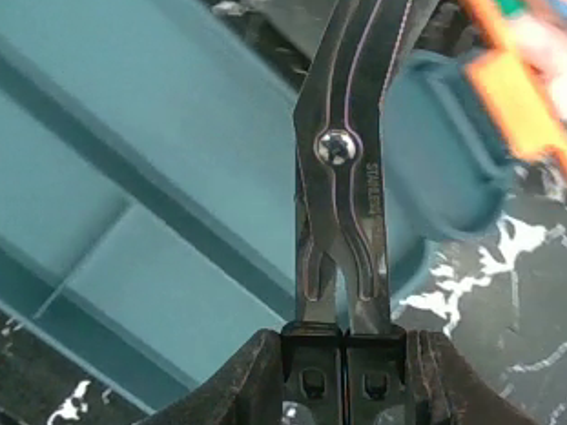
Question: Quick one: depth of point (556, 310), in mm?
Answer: 319 millimeters.

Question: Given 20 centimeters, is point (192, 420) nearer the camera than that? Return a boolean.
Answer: True

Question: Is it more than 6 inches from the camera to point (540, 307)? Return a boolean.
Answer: True

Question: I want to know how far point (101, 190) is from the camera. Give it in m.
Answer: 0.33 meters.

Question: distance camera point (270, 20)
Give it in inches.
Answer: 12 inches.

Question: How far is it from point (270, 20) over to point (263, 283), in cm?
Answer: 11 centimeters.

